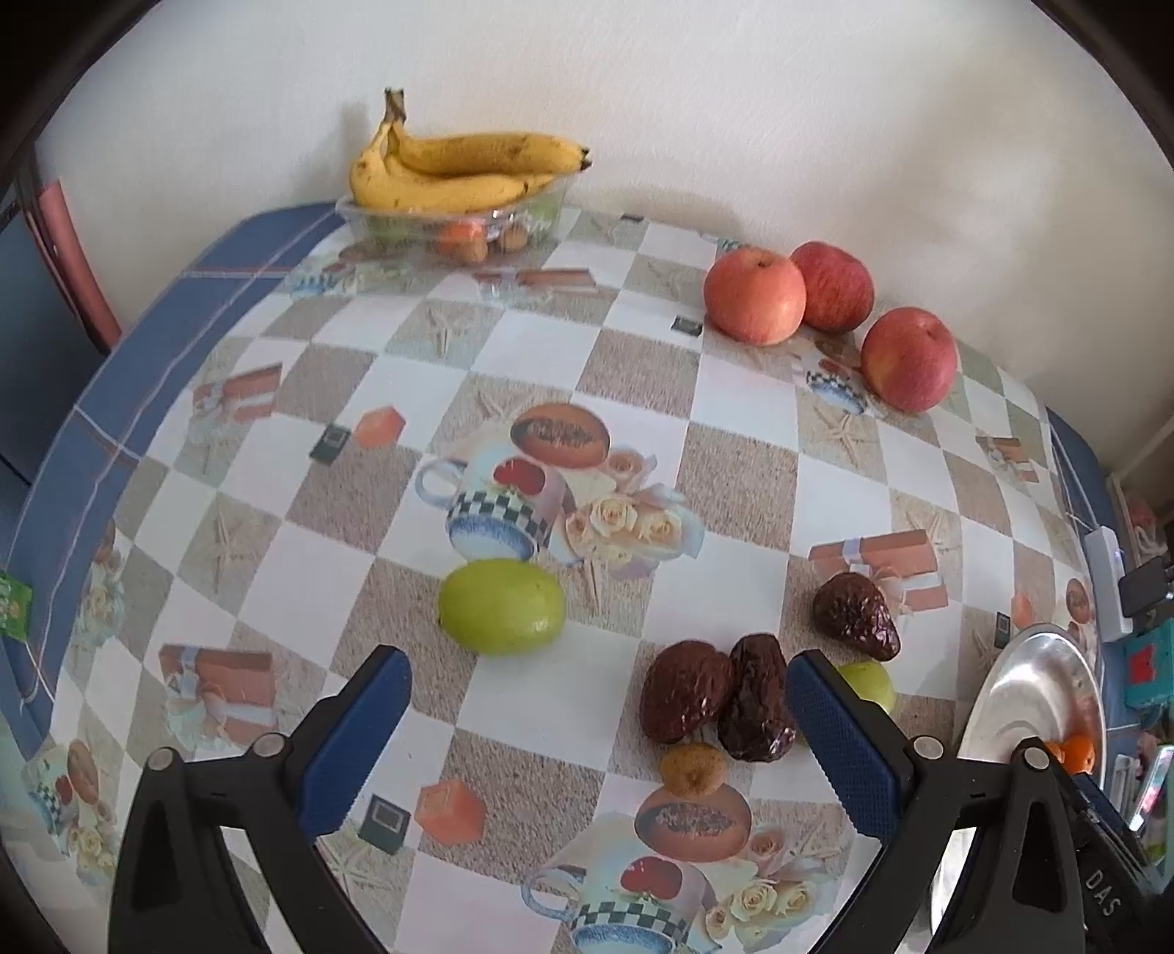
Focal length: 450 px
<question>Would moving the green pear-shaped fruit @ (499, 607) a bit to the right, as the camera sees it, bring it sideways closer to the small green fruit @ (870, 680)?</question>
<answer>yes</answer>
<question>To push the green pear-shaped fruit @ (499, 607) toward the small green fruit @ (870, 680), should I put my hand on the right or left side of the green pear-shaped fruit @ (499, 607), as seen from the camera?</question>
<answer>left</answer>
